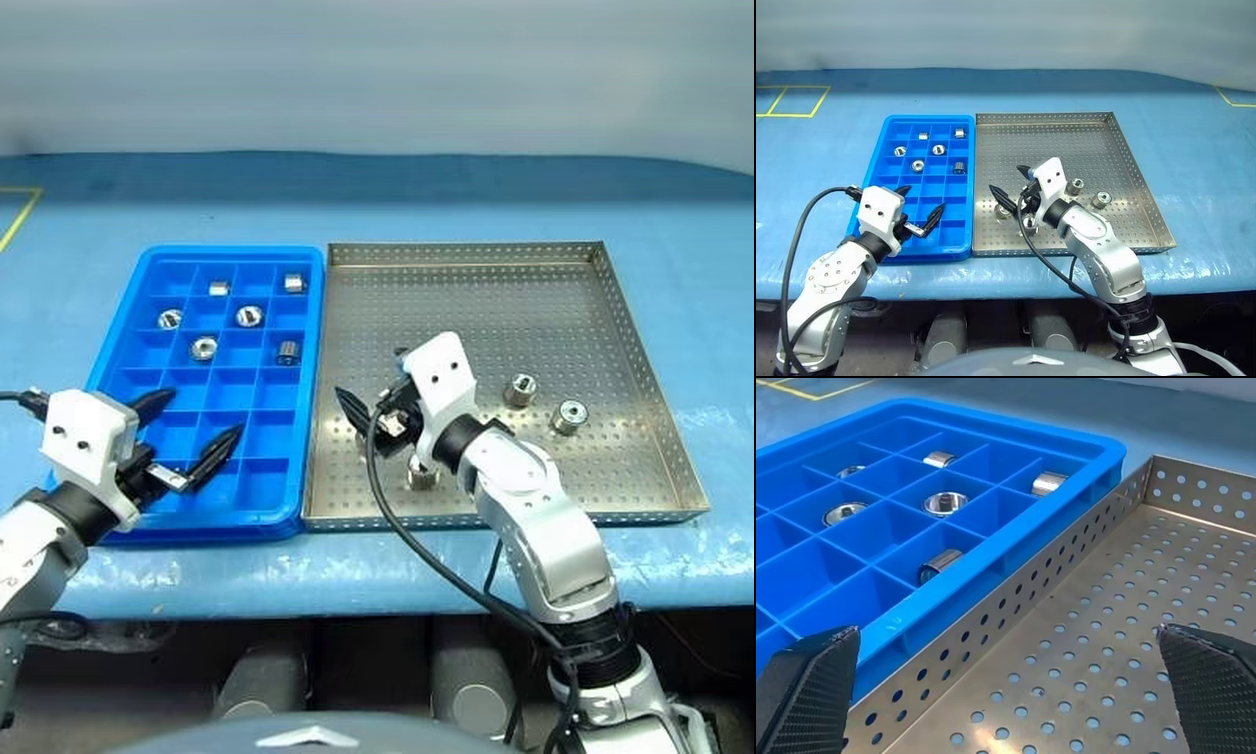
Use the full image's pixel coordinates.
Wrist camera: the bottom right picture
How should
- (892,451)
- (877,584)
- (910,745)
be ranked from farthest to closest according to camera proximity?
(892,451) → (877,584) → (910,745)

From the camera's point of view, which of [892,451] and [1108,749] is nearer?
[1108,749]

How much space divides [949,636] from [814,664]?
151 millimetres

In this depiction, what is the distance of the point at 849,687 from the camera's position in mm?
88

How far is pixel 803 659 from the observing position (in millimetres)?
69

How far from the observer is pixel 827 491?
0.342 meters

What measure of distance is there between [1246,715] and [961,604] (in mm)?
168

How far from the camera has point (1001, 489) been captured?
1.120 feet

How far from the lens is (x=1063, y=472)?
396 millimetres

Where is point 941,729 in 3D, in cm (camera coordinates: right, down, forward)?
(-3.3, 8.3, 22.3)

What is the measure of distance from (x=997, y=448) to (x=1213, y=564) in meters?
0.207

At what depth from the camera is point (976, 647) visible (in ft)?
0.817

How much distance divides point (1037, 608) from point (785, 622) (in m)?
0.155

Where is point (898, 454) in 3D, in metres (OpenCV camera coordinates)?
(-0.095, -0.098, 0.393)

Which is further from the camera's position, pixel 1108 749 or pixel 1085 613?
pixel 1085 613

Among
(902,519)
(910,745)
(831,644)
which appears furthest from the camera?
(902,519)

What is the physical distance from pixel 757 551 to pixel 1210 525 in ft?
1.171

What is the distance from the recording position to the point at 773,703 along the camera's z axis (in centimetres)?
6.0

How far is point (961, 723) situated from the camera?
22.7cm

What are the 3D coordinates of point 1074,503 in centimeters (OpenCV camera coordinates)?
(4.4, -4.1, 30.5)

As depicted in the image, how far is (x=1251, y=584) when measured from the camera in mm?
326

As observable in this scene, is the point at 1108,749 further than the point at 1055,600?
No

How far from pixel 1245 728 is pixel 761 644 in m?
0.208
